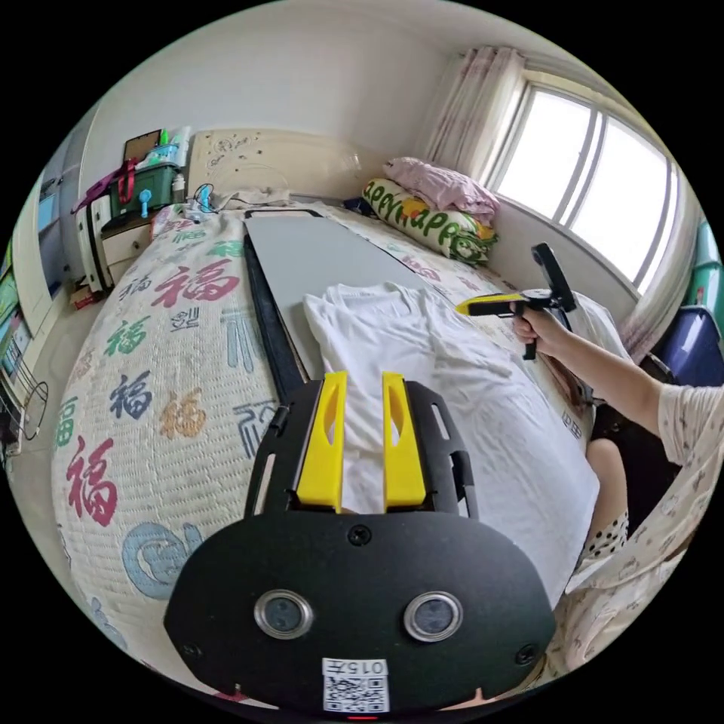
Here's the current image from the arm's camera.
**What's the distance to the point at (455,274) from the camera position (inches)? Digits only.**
41.1

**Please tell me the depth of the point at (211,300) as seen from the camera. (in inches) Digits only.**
15.9

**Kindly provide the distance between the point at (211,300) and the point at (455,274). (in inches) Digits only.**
44.8

